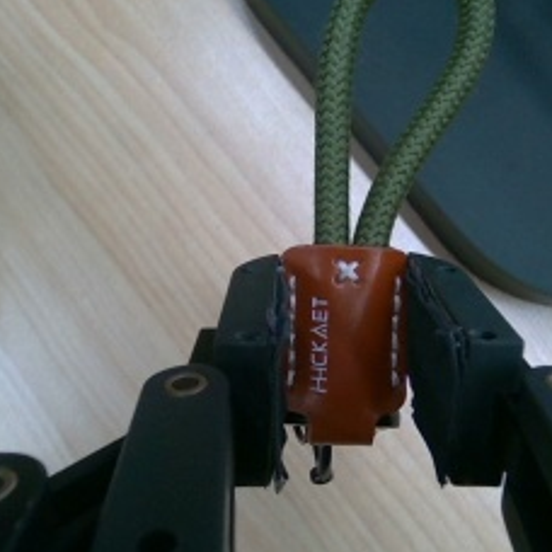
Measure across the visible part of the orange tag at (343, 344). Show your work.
Physical size ≈ 3.3 cm
Endpoints: (343, 248), (343, 444)
Size in pixels = 444 - 248 = 196 px
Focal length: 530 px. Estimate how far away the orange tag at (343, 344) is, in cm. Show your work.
Depth = focal length × physical size / size in pixels = 530 × 3.3 / 196 = 8.9 cm
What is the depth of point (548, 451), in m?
0.061
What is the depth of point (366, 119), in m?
0.243
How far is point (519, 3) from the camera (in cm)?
26.3
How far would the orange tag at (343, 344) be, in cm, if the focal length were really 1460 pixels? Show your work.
Depth = focal length × physical size / size in pixels = 1460 × 3.3 / 196 = 24.6 cm
